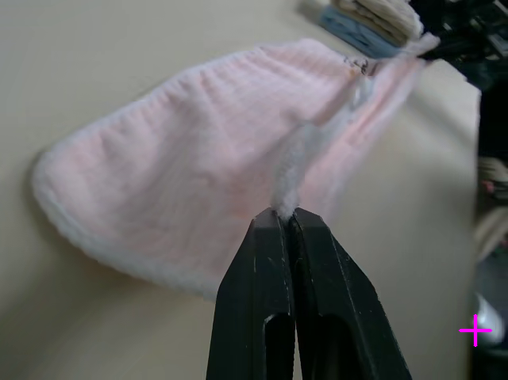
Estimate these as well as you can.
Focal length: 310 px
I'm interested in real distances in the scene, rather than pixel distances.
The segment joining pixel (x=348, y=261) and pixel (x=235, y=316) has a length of 28 mm.
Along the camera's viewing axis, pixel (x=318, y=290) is 61 mm out.
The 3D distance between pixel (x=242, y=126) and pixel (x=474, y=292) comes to 246 mm.
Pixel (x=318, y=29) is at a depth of 533 mm.
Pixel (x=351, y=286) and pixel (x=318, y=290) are 7 mm apart.
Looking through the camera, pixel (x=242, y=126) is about 256 mm away.
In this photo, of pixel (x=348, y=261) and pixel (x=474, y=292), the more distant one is pixel (x=474, y=292).
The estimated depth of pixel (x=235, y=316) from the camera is 58 mm.
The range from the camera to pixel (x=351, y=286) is 63 mm.
